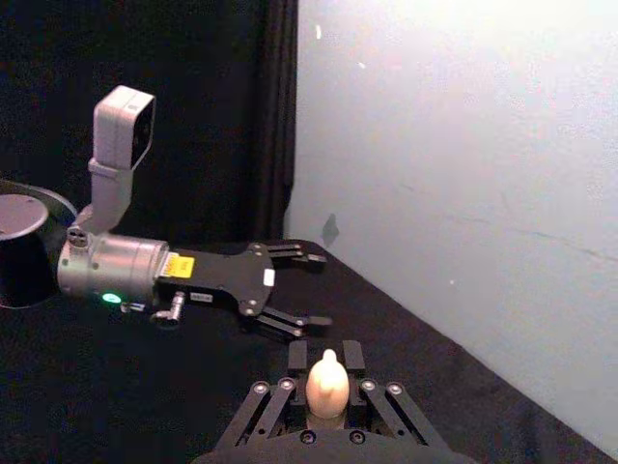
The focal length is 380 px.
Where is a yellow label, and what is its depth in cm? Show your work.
Position in the image: (179, 266)
Opposite edges: (165, 263), (192, 270)
Apparent size = √((192 - 165)² + (270 - 263)²) = 28 px
True size ≈ 2.3 cm
Distance = focal length · true size / apparent size = 380 · 2.3 / 28 = 31.2 cm
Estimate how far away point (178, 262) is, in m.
0.331
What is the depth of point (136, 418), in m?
0.336
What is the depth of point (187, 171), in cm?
92.7
